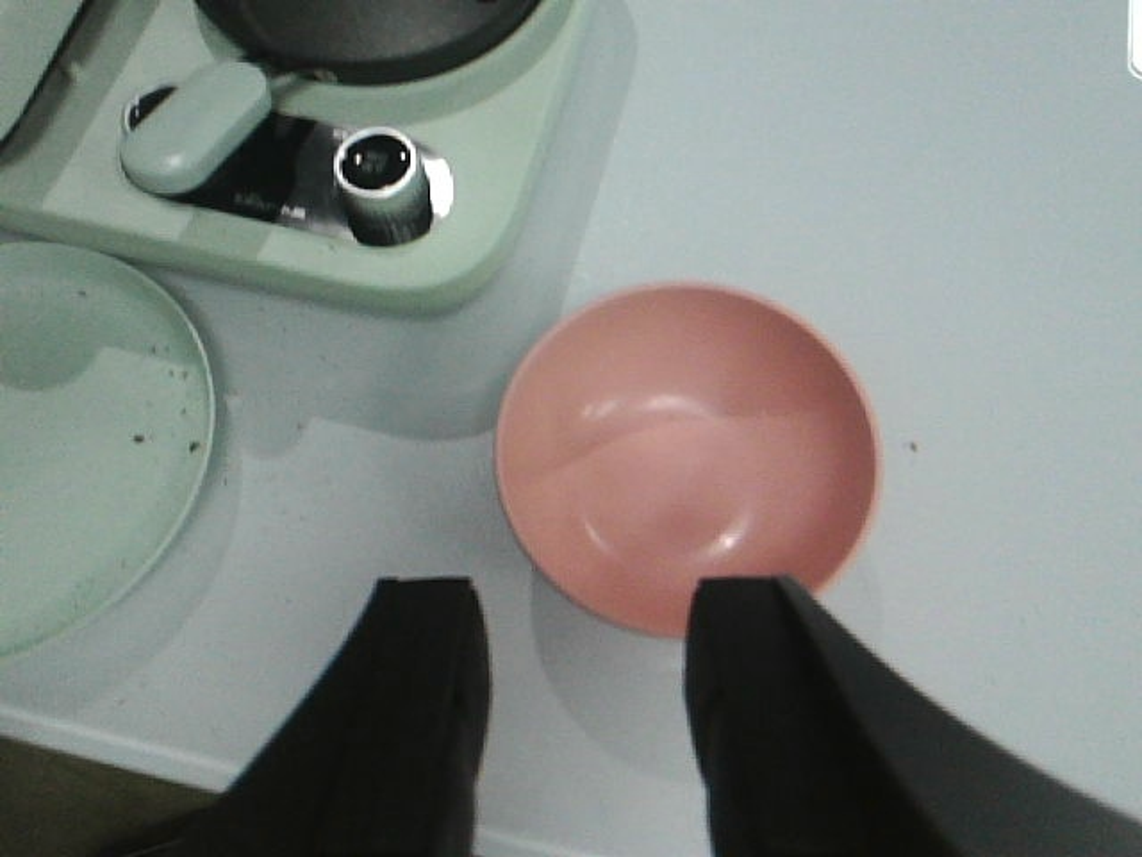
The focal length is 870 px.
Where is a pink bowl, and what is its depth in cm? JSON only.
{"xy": [687, 436], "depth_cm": 35.3}
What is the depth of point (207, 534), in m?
0.357
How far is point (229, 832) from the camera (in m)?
0.069
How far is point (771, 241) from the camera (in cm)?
40.2
